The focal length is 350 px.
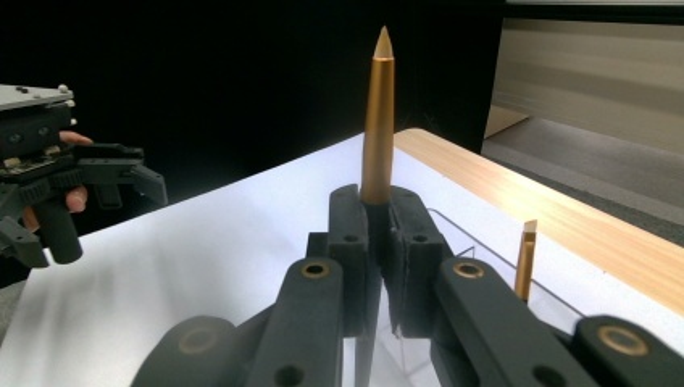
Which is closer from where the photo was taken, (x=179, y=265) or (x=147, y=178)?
(x=147, y=178)

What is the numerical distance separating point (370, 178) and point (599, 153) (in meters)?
1.87

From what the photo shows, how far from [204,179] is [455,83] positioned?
2.791 ft

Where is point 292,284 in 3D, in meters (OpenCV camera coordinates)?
(-0.009, 0.017, 0.066)

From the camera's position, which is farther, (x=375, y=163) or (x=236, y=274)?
(x=236, y=274)

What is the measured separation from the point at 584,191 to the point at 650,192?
0.687 ft

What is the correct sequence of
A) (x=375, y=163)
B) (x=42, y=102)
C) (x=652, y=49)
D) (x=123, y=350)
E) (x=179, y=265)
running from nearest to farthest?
(x=375, y=163)
(x=42, y=102)
(x=123, y=350)
(x=179, y=265)
(x=652, y=49)

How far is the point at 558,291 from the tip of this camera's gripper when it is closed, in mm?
255

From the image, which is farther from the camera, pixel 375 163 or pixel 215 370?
pixel 375 163

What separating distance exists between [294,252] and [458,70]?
100.2 cm

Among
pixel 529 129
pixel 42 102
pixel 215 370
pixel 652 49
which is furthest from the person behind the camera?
pixel 529 129

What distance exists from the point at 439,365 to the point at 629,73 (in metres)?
1.43

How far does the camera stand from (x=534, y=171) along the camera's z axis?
1.54 meters

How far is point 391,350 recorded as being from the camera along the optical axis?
265 mm

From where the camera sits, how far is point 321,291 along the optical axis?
63mm

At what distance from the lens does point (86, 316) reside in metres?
0.34

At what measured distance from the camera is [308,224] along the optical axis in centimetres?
41.4

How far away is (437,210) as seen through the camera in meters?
0.40

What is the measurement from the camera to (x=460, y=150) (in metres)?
0.54

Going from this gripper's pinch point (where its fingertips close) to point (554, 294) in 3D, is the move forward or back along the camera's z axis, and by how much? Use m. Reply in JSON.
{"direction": "forward", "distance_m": 0.173}

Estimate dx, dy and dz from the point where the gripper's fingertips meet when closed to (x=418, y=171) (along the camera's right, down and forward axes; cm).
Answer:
(9.5, -3.5, 36.1)

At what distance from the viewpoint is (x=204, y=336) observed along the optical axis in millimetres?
55

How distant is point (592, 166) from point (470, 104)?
28.02 inches

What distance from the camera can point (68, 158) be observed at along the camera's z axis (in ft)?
0.94

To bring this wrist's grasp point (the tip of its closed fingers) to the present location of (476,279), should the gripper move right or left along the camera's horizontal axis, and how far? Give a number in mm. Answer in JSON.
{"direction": "right", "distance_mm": 17}

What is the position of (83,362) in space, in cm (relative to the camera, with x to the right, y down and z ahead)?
(-22.4, 14.7, 30.2)

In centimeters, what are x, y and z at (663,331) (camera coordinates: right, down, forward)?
(22.8, 9.8, 24.7)
